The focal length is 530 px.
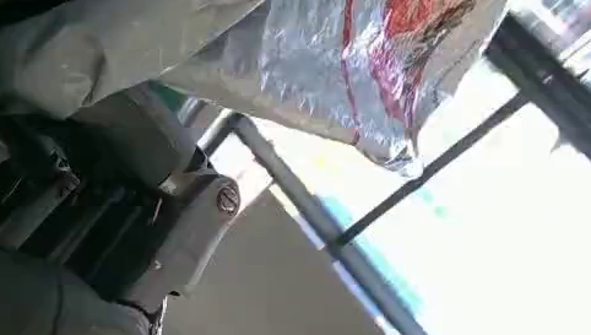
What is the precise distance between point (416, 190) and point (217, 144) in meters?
1.16

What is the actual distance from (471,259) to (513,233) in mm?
230

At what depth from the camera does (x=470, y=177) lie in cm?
263.5

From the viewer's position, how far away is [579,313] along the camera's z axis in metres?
2.55

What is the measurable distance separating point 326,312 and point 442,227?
731 millimetres

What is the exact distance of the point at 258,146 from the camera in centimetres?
303.2

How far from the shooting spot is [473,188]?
103.83 inches

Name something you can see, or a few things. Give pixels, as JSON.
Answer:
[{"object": "parcel", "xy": [335, 9]}]

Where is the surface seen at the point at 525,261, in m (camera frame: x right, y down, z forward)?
(1.044, 0.437, 2.605)

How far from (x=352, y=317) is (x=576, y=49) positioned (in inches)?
62.28

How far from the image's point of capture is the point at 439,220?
8.986ft

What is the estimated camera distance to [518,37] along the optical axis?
2.45 metres

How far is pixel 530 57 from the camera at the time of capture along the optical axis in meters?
2.43

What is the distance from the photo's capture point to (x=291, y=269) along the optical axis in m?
2.90

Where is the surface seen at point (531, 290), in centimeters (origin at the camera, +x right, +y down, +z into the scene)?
(107.5, 56.9, 261.5)
